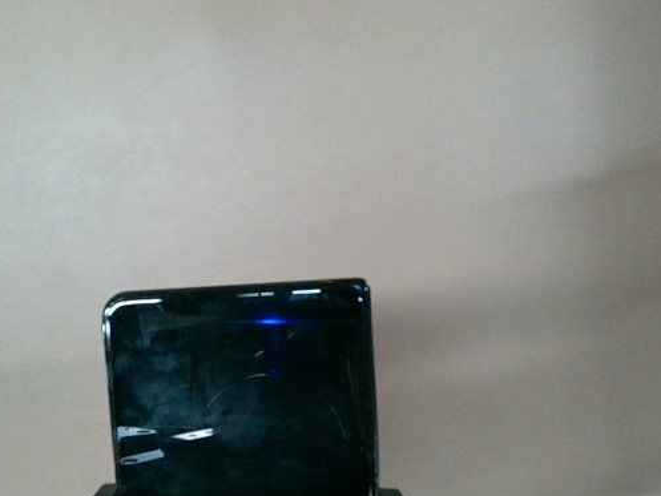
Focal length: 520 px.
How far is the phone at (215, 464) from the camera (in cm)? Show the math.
Actual span: about 7.4 cm
Opposite edges: (116, 470), (375, 456)
Span in the image = sqrt((375 - 116)^2 + (470 - 456)^2) = 259 px
Depth = focal length * actual span / span in the image = 520 * 7.4 / 259 = 14.9 cm
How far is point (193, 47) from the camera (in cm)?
28.5
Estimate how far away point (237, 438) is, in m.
0.145
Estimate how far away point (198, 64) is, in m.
0.287
